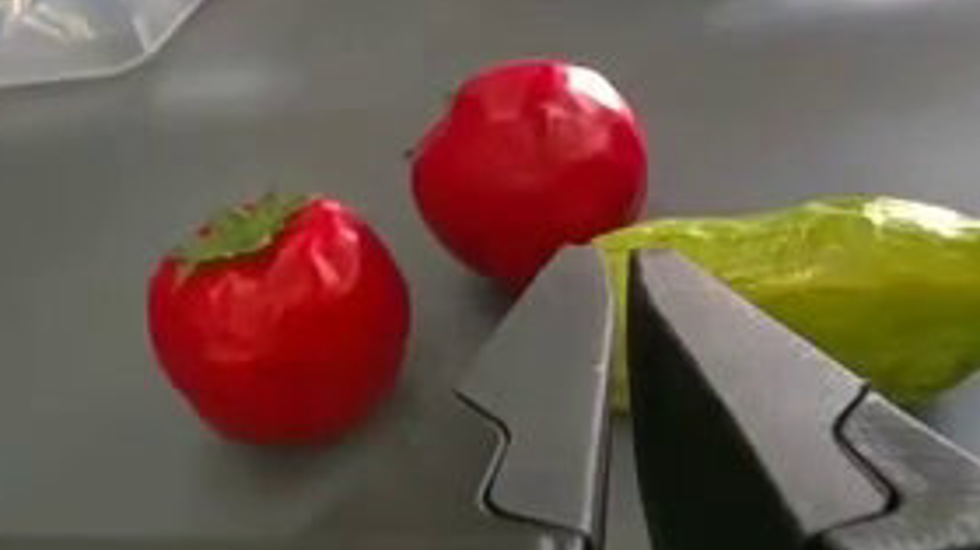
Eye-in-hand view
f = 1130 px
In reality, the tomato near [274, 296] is 6.4 centimetres wide.
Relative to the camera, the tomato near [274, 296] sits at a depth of 28.9 centimetres.
